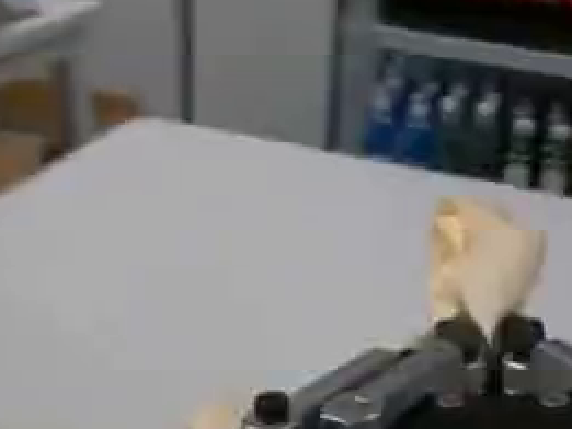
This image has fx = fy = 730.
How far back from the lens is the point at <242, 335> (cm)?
In camera coordinates, the point at <242, 335> has a depth of 46.3 centimetres.
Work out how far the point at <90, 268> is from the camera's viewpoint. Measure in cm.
The camera is separated from the point at <90, 268> by 52.6 centimetres.
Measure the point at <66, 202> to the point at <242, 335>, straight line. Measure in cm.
The direct distance between the point at <66, 202> and the point at <242, 335> works out to 21.4 centimetres.
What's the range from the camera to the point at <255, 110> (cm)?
The camera is separated from the point at <255, 110> by 224.4 centimetres.
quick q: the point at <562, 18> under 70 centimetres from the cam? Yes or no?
no
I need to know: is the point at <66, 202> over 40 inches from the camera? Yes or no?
no
